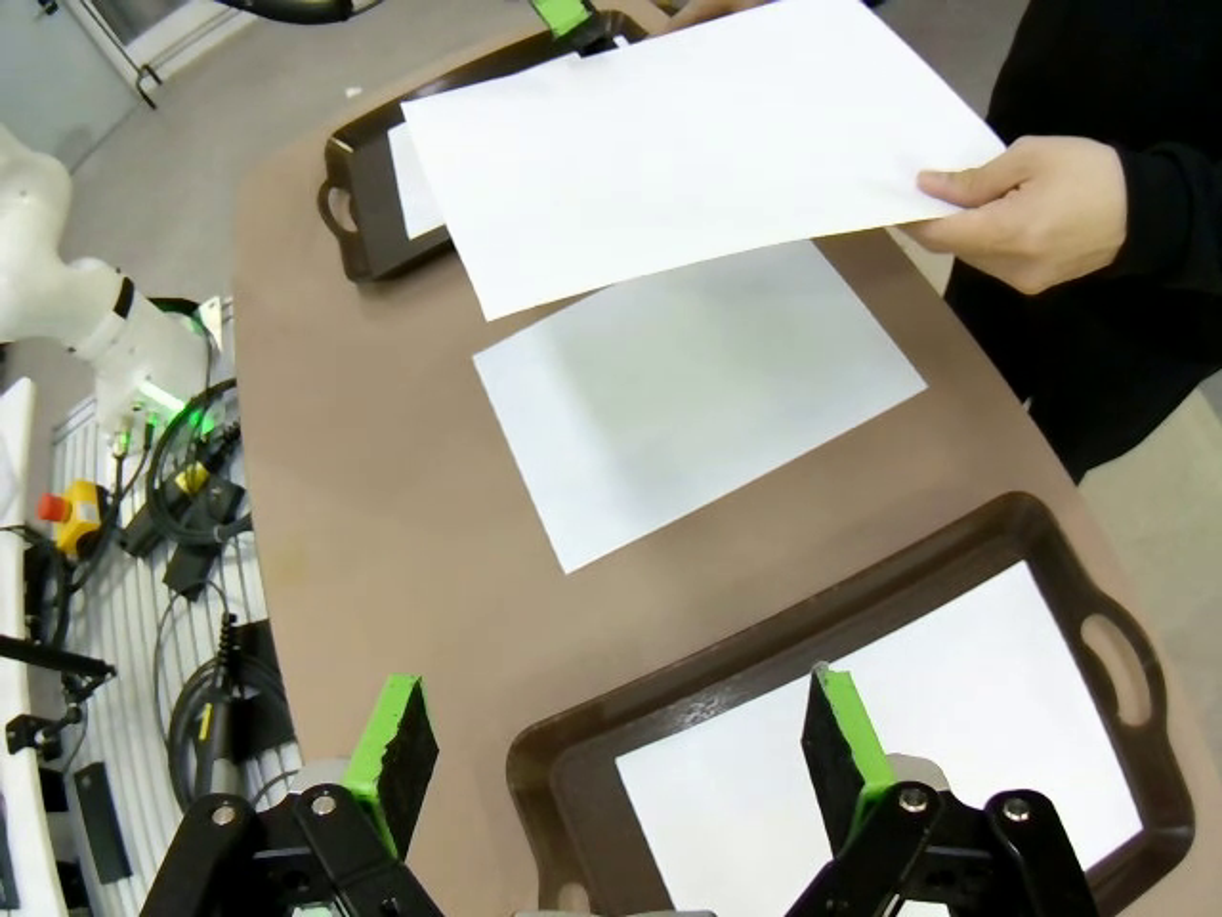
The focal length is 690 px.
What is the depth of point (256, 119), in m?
2.432
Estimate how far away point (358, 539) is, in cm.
51.5
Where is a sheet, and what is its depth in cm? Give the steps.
Pixel: (655, 396)
Edges: (518, 464), (856, 298)
Size in the image = √((856 − 518)² + (464 − 298)²) = 377 px
Physical size ≈ 29.4 cm
Distance = focal length × physical size / size in the image = 690 × 29.4 / 377 = 53.8 cm
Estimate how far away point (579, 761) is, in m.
0.413
